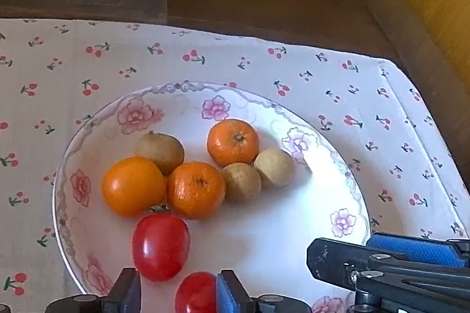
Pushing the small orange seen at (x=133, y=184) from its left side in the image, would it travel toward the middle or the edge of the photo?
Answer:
the middle
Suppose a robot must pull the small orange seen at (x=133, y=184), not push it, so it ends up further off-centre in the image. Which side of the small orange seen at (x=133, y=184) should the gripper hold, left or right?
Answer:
left
